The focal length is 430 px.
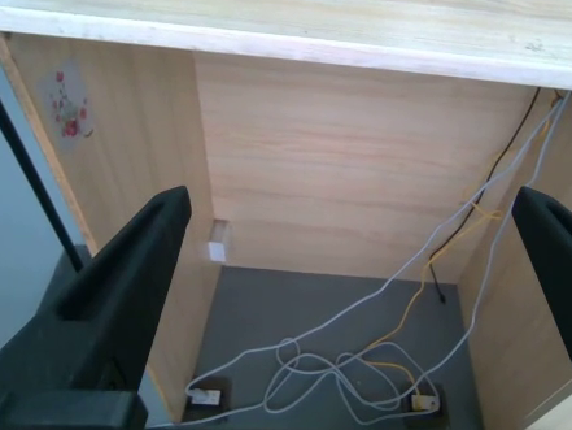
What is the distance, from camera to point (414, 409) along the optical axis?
1.096 meters

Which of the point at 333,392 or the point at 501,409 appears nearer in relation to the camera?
the point at 501,409

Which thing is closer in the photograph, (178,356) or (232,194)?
(178,356)

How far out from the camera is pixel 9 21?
29.6 cm

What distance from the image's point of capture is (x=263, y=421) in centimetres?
109.6

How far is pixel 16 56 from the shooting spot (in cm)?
34.2

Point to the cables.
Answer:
(350, 378)

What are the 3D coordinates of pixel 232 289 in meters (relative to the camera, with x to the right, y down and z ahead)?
(-0.158, 0.226, 1.326)

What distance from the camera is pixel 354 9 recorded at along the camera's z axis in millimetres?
345

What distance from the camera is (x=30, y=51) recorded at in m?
0.360

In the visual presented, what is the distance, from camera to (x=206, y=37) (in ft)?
0.953

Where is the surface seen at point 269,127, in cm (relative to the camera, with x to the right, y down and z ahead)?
(-3.6, -19.7, 98.9)

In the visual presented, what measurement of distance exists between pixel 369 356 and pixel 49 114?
102.7 cm

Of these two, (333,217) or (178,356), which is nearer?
(178,356)

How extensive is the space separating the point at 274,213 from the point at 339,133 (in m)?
0.319

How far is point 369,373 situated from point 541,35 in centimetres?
100.6

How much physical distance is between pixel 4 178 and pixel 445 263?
4.040ft

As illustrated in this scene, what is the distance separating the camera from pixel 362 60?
0.290 metres
